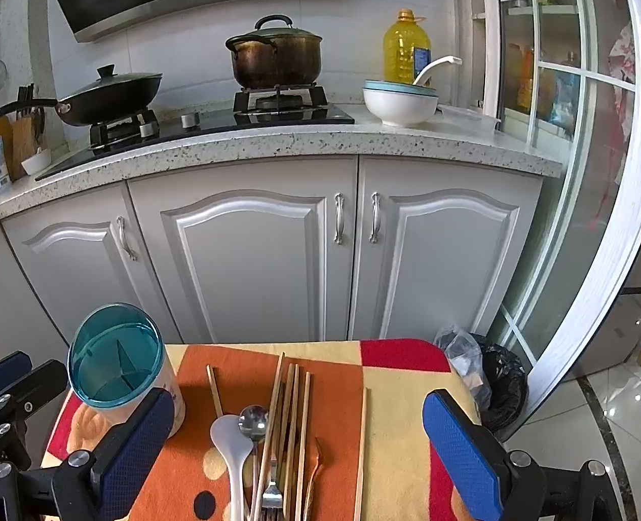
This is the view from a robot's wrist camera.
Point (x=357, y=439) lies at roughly 317 millimetres from the camera.
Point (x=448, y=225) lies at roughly 626 millimetres from the camera.
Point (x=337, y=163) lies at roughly 541 millimetres from the camera.
